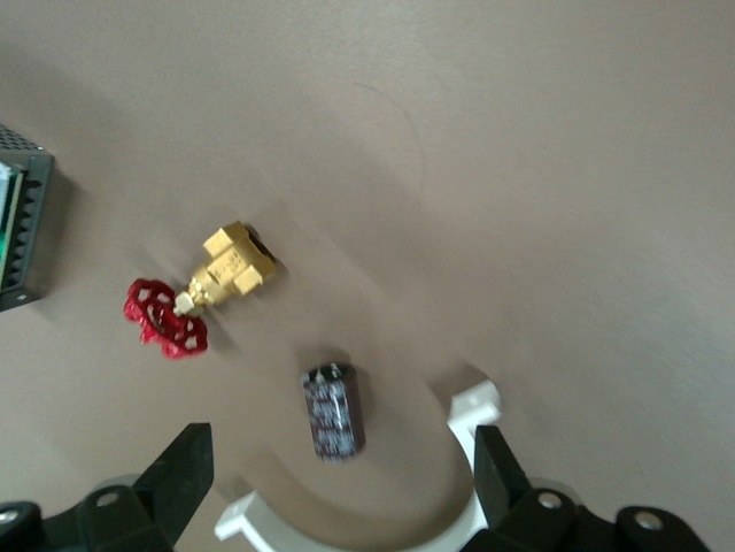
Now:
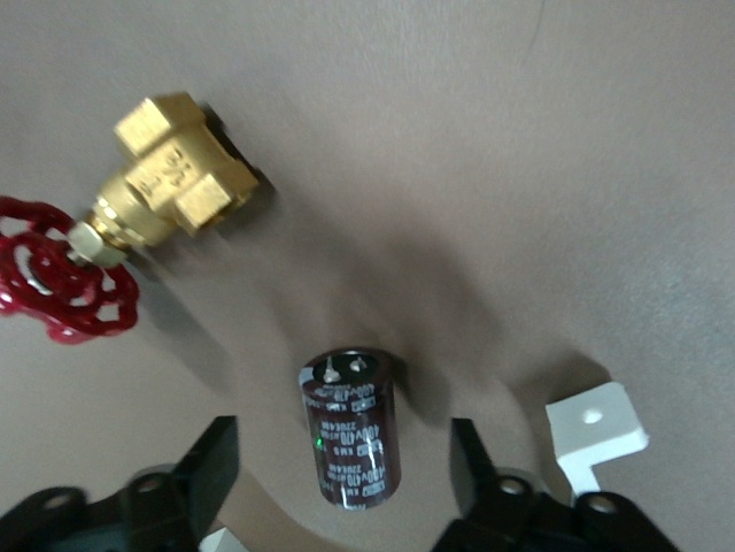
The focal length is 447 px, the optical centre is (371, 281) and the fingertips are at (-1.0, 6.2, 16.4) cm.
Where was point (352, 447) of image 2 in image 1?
[331, 421]
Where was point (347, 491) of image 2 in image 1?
[329, 449]
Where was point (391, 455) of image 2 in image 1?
[356, 426]
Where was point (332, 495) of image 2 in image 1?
[321, 454]
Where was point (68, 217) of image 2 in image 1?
[170, 289]
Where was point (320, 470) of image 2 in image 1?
[314, 437]
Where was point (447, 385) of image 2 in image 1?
[392, 385]
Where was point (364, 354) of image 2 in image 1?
[340, 366]
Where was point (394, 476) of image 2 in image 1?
[358, 440]
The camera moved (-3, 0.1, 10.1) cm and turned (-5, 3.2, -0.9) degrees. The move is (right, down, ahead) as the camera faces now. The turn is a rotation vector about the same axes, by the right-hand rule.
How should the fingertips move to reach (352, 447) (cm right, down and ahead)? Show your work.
In image 1: (331, 421)
Lens distortion: small
Corrected for the turn = (331, 421) rotated by (5, -3.2, 0.9) degrees = (305, 379)
Parallax in y = 379 − 447 = -68 px
Pixels from centre = 379 − 281 = 98 px
Depth = (focal length × move down − pixels from centre × move ahead) ÷ parallax = (447 × 0.1 − 98 × 10.1) ÷ (-68) = (44.7 − 989.8) ÷ (-68) = -945.1 ÷ (-68) = 13.9 cm
Right of the camera = (x − centre x) × depth ÷ focal length = (352 − 371) × 13.9 ÷ 447 = -0.6 cm
Down from the camera = (y − centre y) × depth ÷ focal length = (447 − 281) × 13.9 ÷ 447 = 5.2 cm
From the fingertips = (right, down, depth) − fingertips = (-0.6, 5.2, 13.9) − (-1.0, 6.2, 16.4) = (0.4, -1.0, -2.5) cm
Between the fingers? maybe
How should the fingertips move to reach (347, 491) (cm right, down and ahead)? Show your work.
In image 1: (329, 449)
Lens distortion: small
Corrected for the turn = (329, 449) rotated by (5, -3.2, 0.9) degrees = (303, 406)
Parallax in y = 406 − 491 = -85 px
Pixels from centre = 406 − 281 = 125 px
Depth = (focal length × move down − pixels from centre × move ahead) ÷ parallax = (447 × 0.1 − 125 × 10.1) ÷ (-85) = (44.7 − 1262.5) ÷ (-85) = -1217.8 ÷ (-85) = 14.3 cm
Right of the camera = (x − centre x) × depth ÷ focal length = (347 − 371) × 14.3 ÷ 447 = -0.8 cm
Down from the camera = (y − centre y) × depth ÷ focal length = (491 − 281) × 14.3 ÷ 447 = 6.7 cm
From the fingertips = (right, down, depth) − fingertips = (-0.8, 6.7, 14.3) − (-1.0, 6.2, 16.4) = (0.2, 0.5, -2.1) cm
Between the fingers? yes
